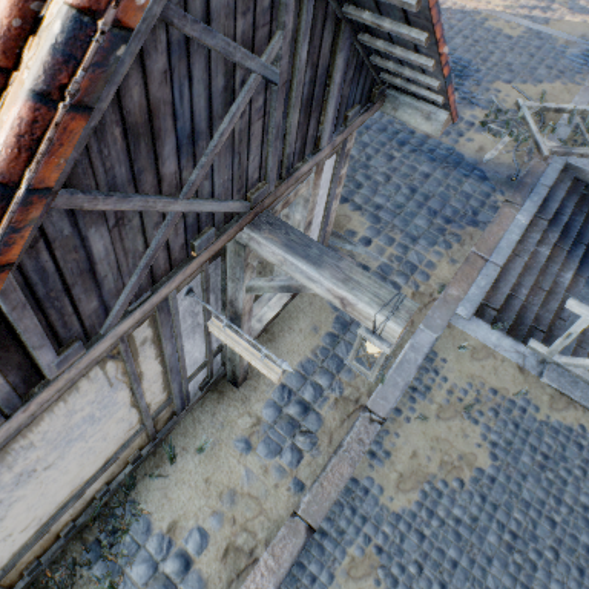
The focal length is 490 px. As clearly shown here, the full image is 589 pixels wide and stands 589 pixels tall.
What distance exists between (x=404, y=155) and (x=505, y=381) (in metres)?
4.28

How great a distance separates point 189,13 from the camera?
198 centimetres

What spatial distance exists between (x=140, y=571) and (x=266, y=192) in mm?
3906

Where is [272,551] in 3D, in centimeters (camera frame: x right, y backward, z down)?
(-26, -522, 247)

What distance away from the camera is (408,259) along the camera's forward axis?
756 centimetres

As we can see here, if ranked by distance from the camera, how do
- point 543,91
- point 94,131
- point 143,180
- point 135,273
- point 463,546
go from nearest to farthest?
point 94,131
point 143,180
point 135,273
point 463,546
point 543,91

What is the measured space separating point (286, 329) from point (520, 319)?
12.1ft

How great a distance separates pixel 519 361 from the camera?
22.4 feet

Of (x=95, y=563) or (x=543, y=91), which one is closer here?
(x=95, y=563)

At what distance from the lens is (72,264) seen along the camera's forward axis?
233 cm

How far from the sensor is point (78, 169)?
1992 mm

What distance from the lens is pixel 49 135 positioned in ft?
3.32

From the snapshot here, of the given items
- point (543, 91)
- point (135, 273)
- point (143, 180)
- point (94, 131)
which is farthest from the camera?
point (543, 91)

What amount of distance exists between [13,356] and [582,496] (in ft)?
19.7

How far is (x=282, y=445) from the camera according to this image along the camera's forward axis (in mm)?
5843

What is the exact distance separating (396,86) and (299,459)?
13.3 ft

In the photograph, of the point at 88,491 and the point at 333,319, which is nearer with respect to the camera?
the point at 88,491

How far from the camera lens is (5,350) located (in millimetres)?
2287

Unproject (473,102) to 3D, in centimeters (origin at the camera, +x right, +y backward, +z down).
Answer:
(365, -1007, -402)

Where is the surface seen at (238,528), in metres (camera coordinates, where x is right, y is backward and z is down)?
(-0.60, -5.34, 2.32)

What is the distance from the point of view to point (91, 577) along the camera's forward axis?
4.89 m

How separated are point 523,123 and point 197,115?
9.25 m

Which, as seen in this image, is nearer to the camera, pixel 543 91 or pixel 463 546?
pixel 463 546
